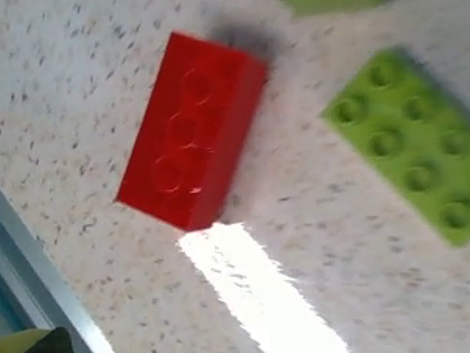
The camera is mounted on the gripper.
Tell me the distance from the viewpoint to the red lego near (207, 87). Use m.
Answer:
The depth is 0.208 metres.
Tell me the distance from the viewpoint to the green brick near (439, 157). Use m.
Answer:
The depth is 0.193 metres.
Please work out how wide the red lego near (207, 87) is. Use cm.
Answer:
Something like 3.6 centimetres.
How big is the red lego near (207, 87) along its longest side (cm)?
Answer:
6.3 centimetres end to end.
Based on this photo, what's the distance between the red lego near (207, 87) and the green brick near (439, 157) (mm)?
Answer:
Looks like 81 millimetres.
